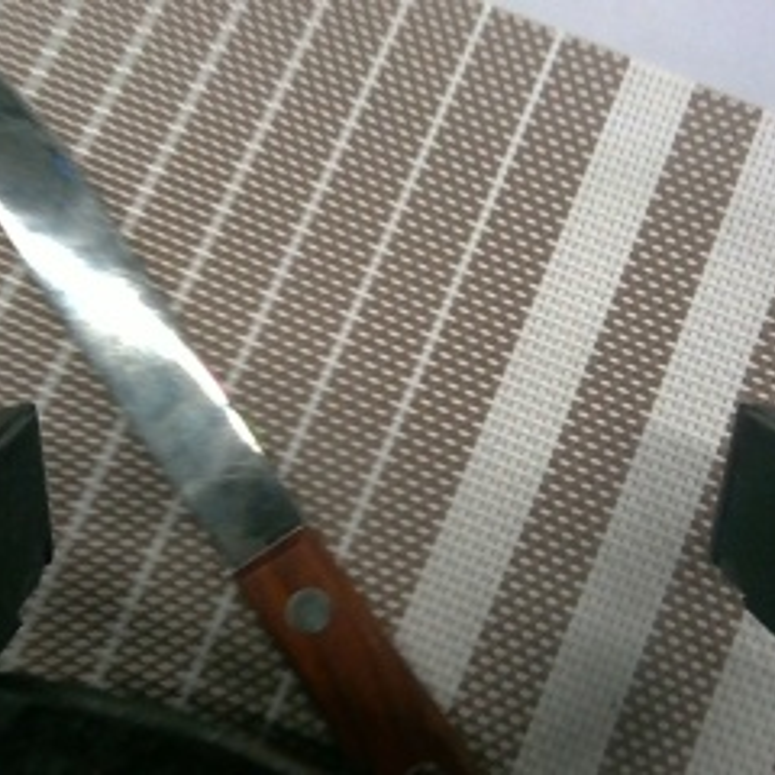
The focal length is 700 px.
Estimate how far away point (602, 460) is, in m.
0.105
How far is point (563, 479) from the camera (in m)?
0.104
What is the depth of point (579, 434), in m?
0.105
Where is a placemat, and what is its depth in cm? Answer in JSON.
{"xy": [502, 250], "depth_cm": 10.9}
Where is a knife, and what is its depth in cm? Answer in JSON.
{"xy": [392, 731], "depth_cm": 9.6}
